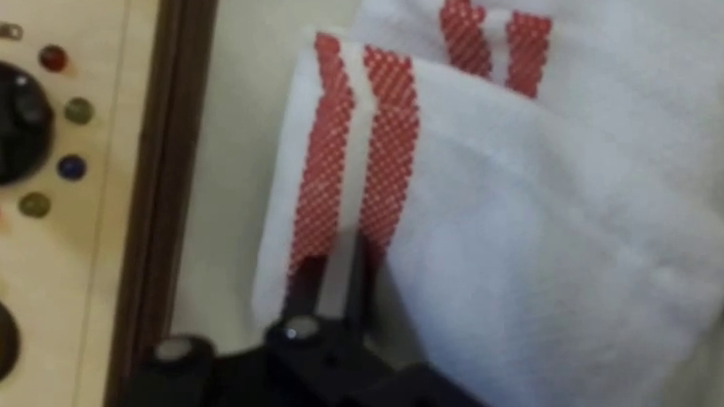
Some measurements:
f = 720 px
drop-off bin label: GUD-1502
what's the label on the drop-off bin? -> GUD-1502
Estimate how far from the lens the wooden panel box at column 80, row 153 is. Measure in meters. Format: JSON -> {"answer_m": 0.162}
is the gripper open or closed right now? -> looks closed, or very nearly
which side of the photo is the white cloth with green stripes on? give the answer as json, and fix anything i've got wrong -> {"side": "right", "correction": "the stripes on the white cloth are red, not green"}
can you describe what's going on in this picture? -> a black gripper is reaching in from the bottom towards a white fabric item with red woven stripes, lying on a pale surface. on the left is part of a light wooden panel with a dark brown edge, with small coloured round pieces and dark round parts on it. the picture is a bit blurry.
